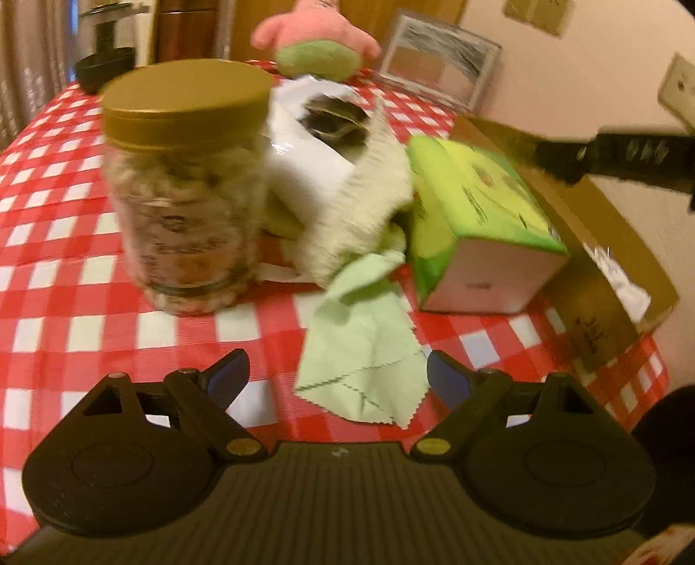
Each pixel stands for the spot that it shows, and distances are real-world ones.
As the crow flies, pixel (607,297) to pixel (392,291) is 188 mm.
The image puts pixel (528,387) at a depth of 82 mm.
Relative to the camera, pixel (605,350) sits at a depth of 203 mm.
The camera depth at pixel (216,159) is 131 mm.
